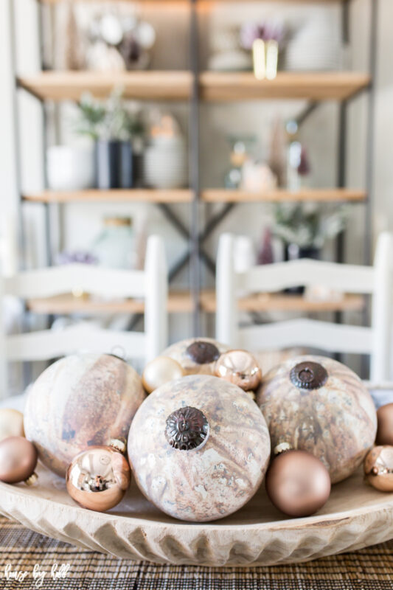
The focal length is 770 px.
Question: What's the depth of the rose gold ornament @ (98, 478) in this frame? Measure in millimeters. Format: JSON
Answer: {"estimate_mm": 678}

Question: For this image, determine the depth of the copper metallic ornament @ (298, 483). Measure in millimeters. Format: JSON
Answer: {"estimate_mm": 674}

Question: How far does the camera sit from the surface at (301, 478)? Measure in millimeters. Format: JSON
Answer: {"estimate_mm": 677}

